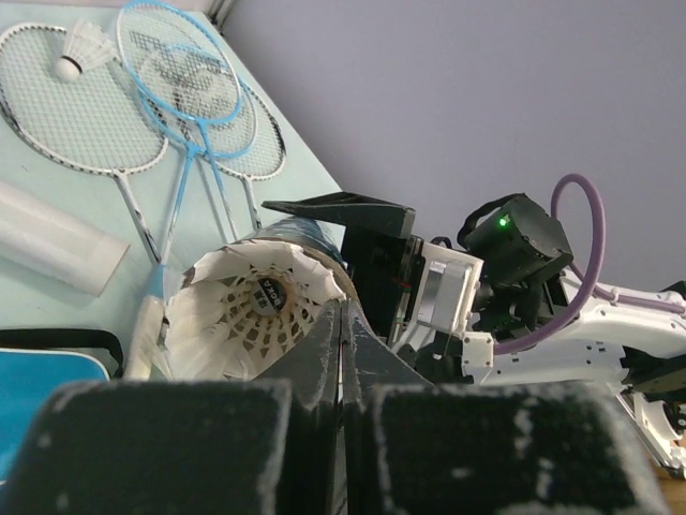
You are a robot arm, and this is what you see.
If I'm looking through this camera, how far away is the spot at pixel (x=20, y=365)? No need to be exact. 366 millimeters
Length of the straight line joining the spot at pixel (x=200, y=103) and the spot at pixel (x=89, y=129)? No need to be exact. 189 millimeters
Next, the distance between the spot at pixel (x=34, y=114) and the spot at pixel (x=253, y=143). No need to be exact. 316 millimeters
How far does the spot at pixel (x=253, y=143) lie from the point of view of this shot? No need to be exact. 732 millimeters
